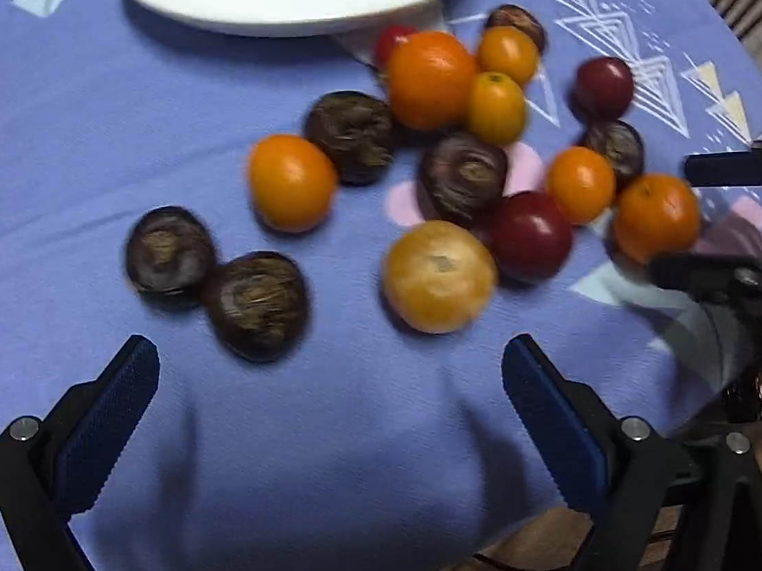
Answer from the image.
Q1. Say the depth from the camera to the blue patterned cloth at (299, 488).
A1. The depth is 13.8 cm.

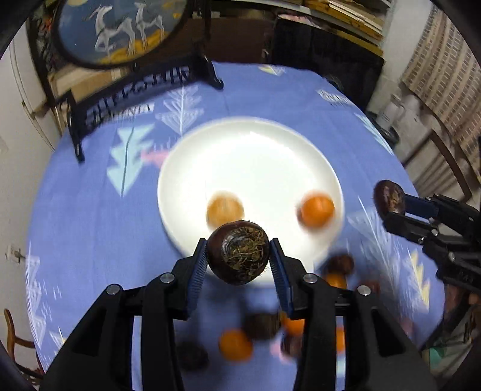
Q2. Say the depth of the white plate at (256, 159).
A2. The depth is 29.0 cm.

